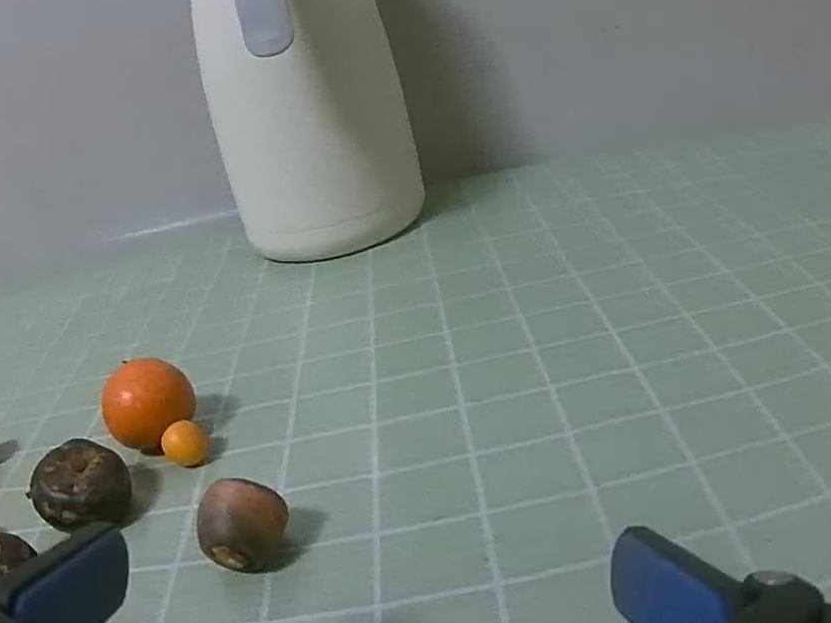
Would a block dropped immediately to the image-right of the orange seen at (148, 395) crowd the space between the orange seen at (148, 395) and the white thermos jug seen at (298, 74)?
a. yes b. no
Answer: a
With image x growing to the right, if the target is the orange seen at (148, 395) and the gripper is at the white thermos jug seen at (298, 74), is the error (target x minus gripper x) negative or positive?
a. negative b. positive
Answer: a
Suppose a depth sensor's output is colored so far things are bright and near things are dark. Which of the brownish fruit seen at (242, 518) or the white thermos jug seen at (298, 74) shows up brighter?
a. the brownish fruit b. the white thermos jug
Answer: b
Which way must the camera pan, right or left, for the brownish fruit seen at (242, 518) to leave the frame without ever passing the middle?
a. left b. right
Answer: b
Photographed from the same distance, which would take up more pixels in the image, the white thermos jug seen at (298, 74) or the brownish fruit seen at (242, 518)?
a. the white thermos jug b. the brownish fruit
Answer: a
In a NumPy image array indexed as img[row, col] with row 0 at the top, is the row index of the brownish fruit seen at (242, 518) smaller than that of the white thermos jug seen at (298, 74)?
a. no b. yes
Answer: a
